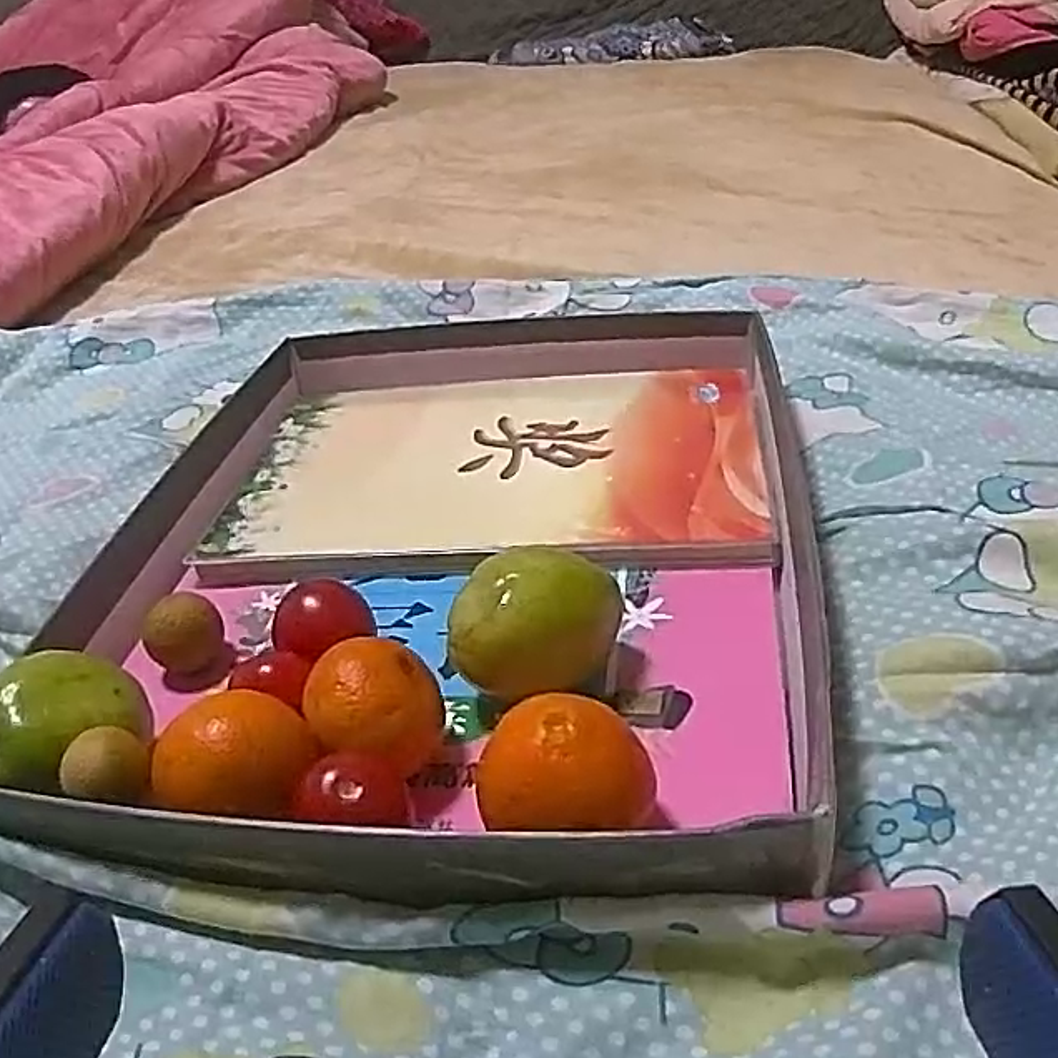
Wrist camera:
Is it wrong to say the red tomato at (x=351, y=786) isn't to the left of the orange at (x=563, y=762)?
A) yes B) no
A)
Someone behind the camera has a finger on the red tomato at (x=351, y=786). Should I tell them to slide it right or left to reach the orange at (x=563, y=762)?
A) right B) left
A)
